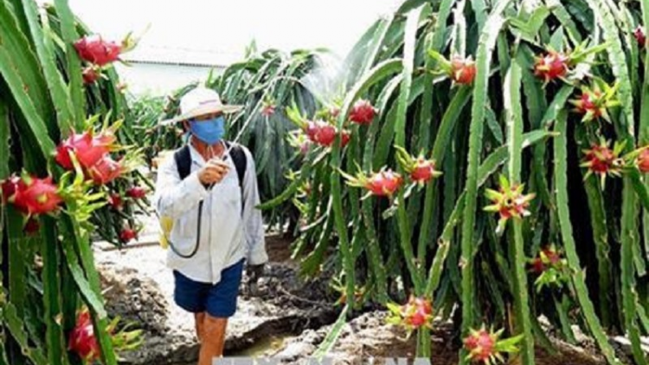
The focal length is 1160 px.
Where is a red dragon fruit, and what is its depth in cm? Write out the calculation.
Location: (376, 182)
Edges: (343, 176), (401, 183)
Size in the image = √((401 − 343)² + (183 − 176)²) = 58 px
Real size ≈ 20.7 cm
Depth = focal length × real size / size in the image = 1160 × 20.7 / 58 = 414.0 cm
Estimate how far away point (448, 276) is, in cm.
424.9
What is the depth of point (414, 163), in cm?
395.9
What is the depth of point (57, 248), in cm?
334.9
